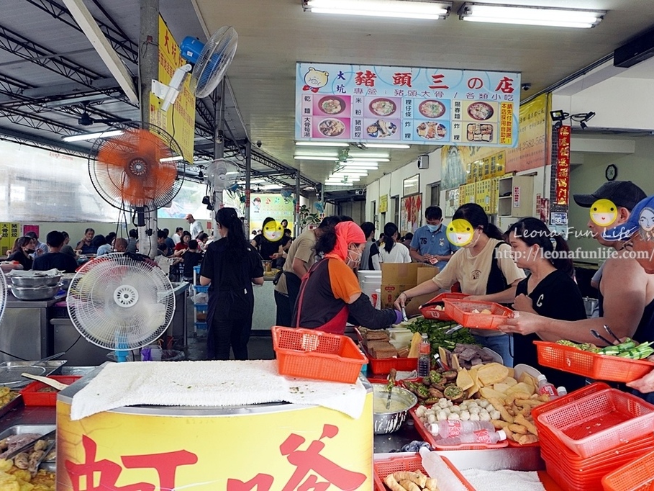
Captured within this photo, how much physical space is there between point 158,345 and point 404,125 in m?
3.70

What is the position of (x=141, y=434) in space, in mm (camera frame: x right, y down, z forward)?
(-547, 557, 1446)

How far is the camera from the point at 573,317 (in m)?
2.85

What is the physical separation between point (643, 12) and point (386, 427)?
467 centimetres

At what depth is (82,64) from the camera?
8.84m

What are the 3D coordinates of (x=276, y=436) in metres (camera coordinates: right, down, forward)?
(-0.15, 0.57, 1.46)

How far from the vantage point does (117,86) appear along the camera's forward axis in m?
9.68

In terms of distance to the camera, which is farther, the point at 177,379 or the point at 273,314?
the point at 273,314

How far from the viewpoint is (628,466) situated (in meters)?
1.63

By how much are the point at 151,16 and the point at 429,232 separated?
17.0 feet

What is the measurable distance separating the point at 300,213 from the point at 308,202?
36.7ft

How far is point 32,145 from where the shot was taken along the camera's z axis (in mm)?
14782

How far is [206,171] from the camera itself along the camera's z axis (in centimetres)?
717

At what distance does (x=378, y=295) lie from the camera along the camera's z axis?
17.3ft

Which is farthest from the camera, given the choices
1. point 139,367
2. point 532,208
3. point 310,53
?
point 532,208

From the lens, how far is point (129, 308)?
2.37 m

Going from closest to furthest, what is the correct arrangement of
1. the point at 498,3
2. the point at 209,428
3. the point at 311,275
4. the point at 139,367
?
1. the point at 209,428
2. the point at 139,367
3. the point at 311,275
4. the point at 498,3

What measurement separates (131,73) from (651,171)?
939 centimetres

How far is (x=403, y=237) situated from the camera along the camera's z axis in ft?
39.1

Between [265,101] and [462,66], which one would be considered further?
[265,101]

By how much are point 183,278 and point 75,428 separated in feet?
22.0

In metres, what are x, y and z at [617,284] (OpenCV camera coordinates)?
(1.44, 0.19, 2.41)

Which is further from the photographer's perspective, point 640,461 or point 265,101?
point 265,101
